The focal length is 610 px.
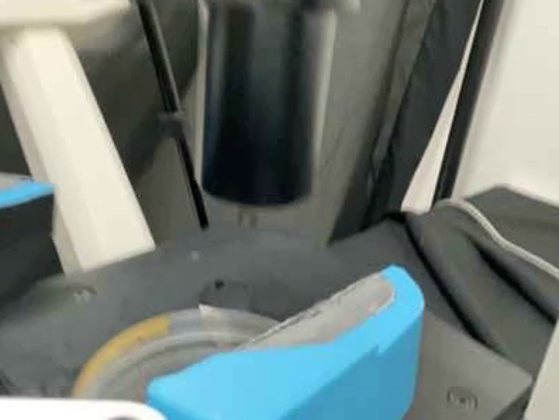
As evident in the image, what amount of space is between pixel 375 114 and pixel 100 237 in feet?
2.65

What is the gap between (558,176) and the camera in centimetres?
96.2

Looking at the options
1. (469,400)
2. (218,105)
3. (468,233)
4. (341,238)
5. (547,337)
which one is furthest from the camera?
(341,238)

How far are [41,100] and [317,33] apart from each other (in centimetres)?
20.5

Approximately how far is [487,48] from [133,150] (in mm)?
598

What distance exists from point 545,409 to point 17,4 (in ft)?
1.09

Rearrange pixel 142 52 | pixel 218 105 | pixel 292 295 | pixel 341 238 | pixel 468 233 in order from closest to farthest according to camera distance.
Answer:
pixel 218 105, pixel 292 295, pixel 468 233, pixel 142 52, pixel 341 238

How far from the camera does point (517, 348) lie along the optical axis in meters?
0.64

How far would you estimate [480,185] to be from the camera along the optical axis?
1.06m

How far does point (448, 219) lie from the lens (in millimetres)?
842

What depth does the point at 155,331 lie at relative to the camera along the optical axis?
0.26m

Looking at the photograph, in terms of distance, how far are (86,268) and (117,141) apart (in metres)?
0.69

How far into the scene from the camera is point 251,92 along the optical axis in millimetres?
212

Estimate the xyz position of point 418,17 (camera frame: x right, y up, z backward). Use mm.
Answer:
(240, 332, -1044)

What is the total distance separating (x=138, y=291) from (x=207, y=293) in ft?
0.11

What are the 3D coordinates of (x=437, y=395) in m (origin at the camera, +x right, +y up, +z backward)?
(0.068, -0.080, -0.263)

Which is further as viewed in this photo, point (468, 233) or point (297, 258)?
point (468, 233)

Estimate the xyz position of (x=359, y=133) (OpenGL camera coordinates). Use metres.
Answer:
(0.143, 0.137, -1.079)

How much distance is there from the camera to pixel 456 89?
1.04 meters

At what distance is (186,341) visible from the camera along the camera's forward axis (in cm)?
26.8

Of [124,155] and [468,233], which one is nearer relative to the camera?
[468,233]

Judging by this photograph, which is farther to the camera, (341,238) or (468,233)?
(341,238)

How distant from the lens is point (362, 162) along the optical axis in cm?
111.0
